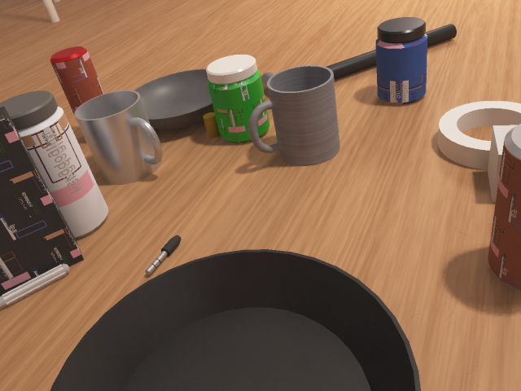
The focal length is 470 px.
In this picture, how far from the camera is the mug at <300, 116>, in centimetres?
52.9 centimeters.
Guess how far the plug at <164, 253> is from the lens. (in centimetres)
47.1 centimeters.
Does the jar at <236, 96> sit beyond the 31 centimeters mark from the camera? (Y/N)
Y.
depth from camera for the cap at <212, 125>
(in centimetres)
65.7 centimeters.
Depth estimate for the spot at <91, 80>, please. (in centimetres)
68.1 centimeters.
Would you say the spot at <456, 151> or the spot at <359, 270> is farther from the camera?
The spot at <456, 151>.
